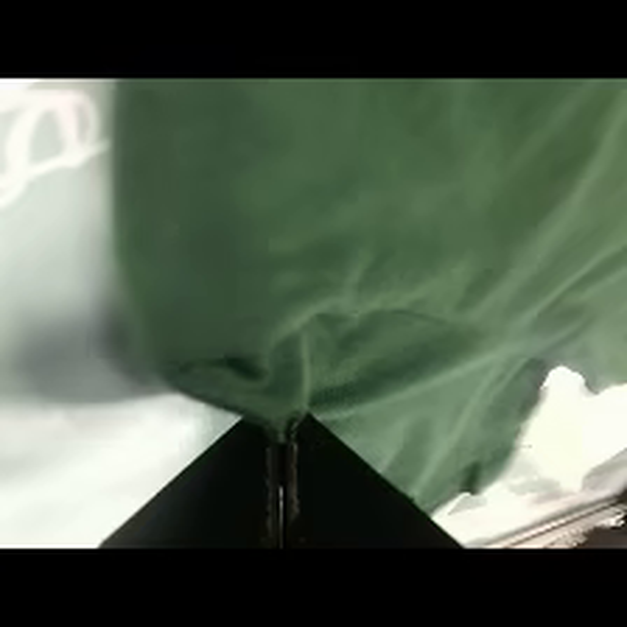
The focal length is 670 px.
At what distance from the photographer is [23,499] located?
0.498ft

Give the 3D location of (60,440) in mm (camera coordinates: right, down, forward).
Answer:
(-50, 25, 146)

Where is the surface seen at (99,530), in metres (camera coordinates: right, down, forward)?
(-0.050, 0.054, 0.176)

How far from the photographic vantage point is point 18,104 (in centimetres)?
9.6

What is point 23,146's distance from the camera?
0.330 ft

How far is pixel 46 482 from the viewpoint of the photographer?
0.500ft

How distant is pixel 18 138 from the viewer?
99 mm

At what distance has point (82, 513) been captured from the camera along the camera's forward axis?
0.549 ft

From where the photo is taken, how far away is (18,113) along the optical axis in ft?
0.319

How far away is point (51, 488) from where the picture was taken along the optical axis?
155 mm

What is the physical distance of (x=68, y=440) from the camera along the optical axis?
0.147 metres
